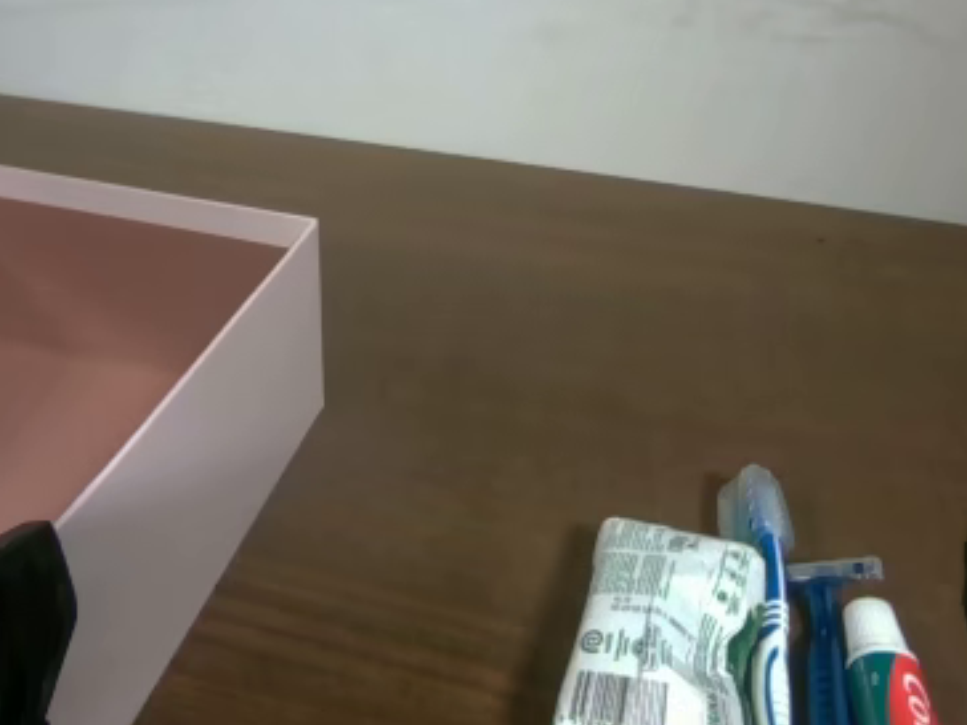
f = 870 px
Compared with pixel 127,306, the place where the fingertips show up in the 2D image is lower.
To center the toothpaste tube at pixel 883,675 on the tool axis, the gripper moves 0.119m to the right and 0.151m down.
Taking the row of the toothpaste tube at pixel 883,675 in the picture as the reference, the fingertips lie above it.
